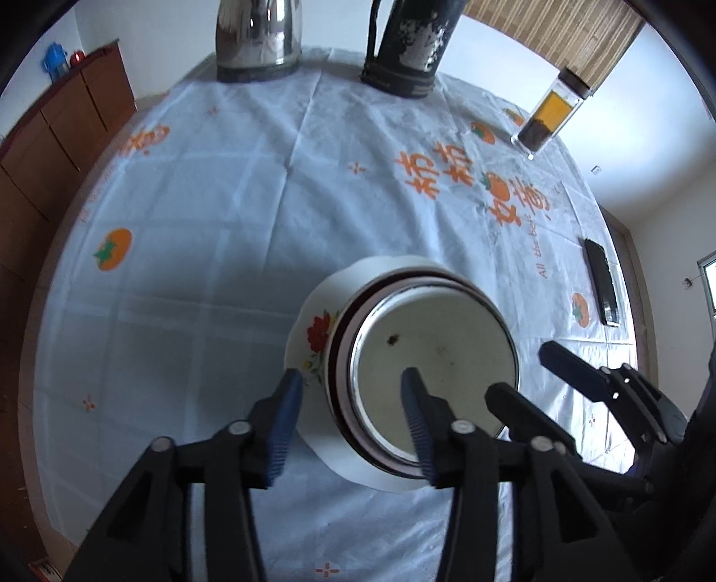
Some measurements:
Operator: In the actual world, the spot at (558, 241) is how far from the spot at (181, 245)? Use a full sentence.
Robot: distance from the spot at (558, 241) to the spot at (181, 245) is roughly 50.4 cm
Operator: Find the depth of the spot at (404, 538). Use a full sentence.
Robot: The distance between the lens and the spot at (404, 538) is 17.9 cm.
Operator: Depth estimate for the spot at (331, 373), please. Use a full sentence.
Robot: The range from the camera to the spot at (331, 373) is 13.6 cm.
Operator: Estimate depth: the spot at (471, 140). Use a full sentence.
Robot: The spot at (471, 140) is at a depth of 36.2 cm.
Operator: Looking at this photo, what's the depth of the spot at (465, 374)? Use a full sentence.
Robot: From where the picture was taken, the spot at (465, 374) is about 17.9 cm away.
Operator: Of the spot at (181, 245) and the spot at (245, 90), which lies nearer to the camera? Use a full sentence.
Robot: Comparing how far the spot at (181, 245) and the spot at (245, 90) are from the camera, the nearer is the spot at (181, 245).
